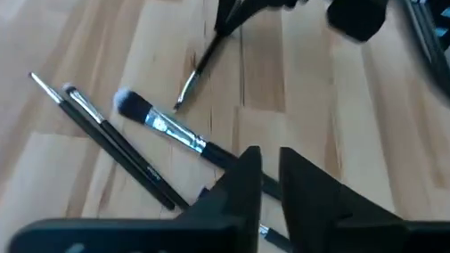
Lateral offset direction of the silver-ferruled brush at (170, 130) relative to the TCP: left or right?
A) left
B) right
A

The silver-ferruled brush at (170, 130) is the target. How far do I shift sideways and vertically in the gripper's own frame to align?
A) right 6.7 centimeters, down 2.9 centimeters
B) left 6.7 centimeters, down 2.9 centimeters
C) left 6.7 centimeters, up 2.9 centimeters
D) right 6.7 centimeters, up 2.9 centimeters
B

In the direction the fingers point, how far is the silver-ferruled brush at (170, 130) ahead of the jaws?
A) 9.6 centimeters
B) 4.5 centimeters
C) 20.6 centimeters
A

